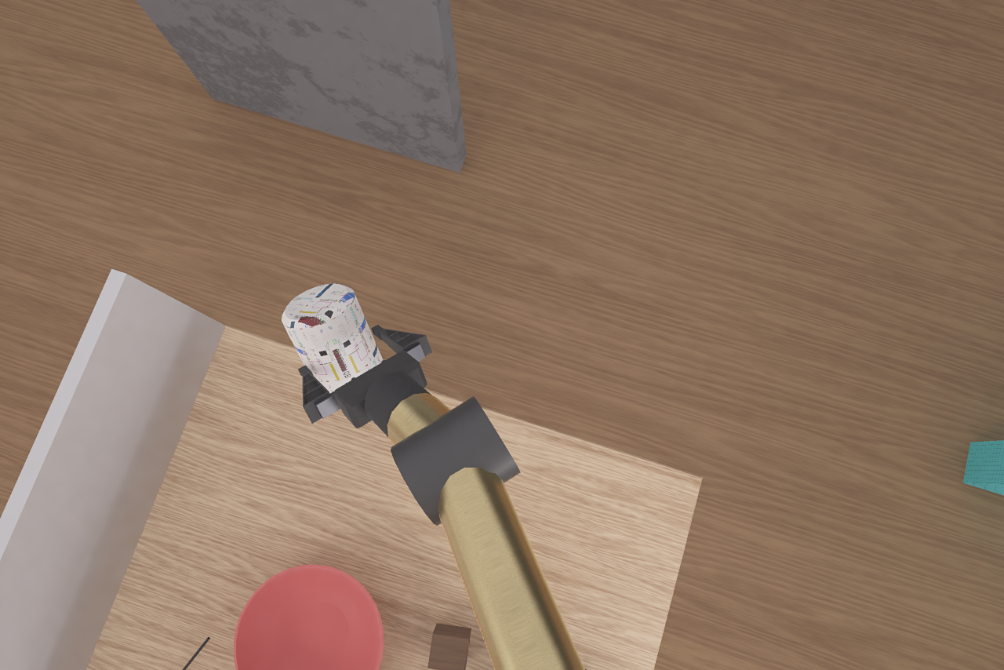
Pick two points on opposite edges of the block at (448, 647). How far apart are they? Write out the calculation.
Physical size ~ 4.7 cm
Endpoints: (430, 645), (468, 650)
Size in the image = sqrt((468 - 430)**2 + (650 - 645)**2) = 38 px
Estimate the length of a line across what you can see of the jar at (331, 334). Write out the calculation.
Physical size ~ 7.6 cm
Endpoints: (298, 352), (364, 318)
Size in the image = sqrt((364 - 298)**2 + (352 - 318)**2) = 74 px
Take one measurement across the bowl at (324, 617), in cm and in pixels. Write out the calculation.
Physical size ~ 17.5 cm
Endpoints: (240, 617), (380, 617)
Size in the image = 380 - 240 = 140 px
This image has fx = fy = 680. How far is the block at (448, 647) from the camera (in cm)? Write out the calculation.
Depth = focal length * physical size / size in the image = 680 * 4.7 / 38 = 84.1 cm
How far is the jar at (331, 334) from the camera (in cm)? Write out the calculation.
Depth = focal length * physical size / size in the image = 680 * 7.6 / 74 = 69.8 cm
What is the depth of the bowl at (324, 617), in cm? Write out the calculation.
Depth = focal length * physical size / size in the image = 680 * 17.5 / 140 = 85.0 cm
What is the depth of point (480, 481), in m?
0.52
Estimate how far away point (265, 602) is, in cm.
88.2
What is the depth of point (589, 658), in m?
0.90
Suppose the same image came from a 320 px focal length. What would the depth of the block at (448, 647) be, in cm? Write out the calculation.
Depth = focal length * physical size / size in the image = 320 * 4.7 / 38 = 39.6 cm
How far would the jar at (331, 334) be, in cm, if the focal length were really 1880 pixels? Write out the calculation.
Depth = focal length * physical size / size in the image = 1880 * 7.6 / 74 = 193.1 cm
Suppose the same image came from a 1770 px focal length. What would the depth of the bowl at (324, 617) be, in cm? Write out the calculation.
Depth = focal length * physical size / size in the image = 1770 * 17.5 / 140 = 221.2 cm
